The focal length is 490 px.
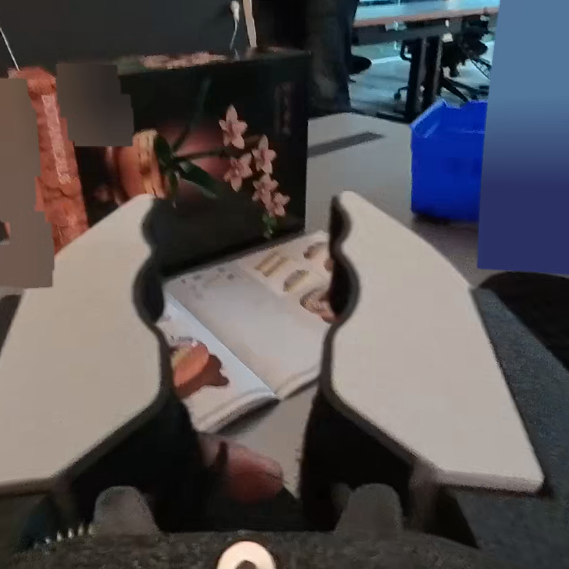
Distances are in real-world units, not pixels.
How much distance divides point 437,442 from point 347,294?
0.035m

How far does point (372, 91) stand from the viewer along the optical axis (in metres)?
4.392

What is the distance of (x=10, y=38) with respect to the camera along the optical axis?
0.397m

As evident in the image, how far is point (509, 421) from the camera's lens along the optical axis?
0.242ft

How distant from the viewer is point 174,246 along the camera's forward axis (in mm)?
455

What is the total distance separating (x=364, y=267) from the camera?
3.91 inches

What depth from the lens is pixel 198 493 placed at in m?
0.261

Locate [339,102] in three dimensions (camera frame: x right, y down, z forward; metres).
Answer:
(0.202, -0.688, 1.793)

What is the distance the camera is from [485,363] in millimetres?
82

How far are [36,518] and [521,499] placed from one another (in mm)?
59

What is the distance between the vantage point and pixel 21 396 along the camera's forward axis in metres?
0.073

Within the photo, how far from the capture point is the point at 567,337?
0.372 metres

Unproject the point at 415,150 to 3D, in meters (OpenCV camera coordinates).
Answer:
(0.141, -0.150, 0.534)

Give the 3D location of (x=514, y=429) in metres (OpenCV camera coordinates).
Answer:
(0.031, 0.019, 0.073)
